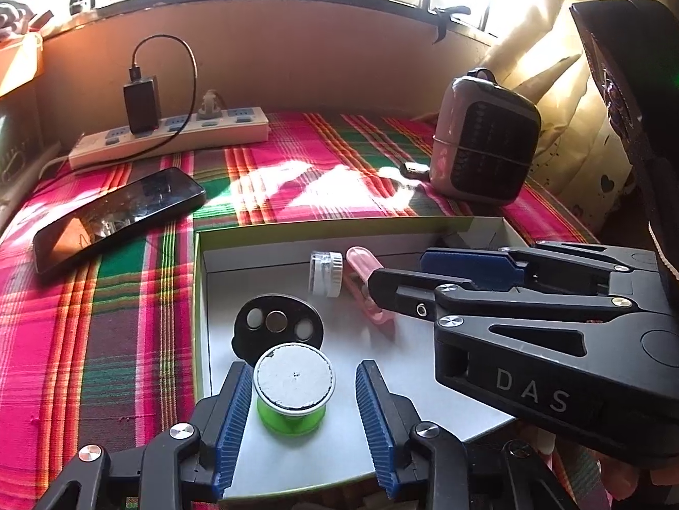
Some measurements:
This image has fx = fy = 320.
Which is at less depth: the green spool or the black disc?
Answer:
The green spool
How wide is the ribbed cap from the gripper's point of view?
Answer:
~19 millimetres
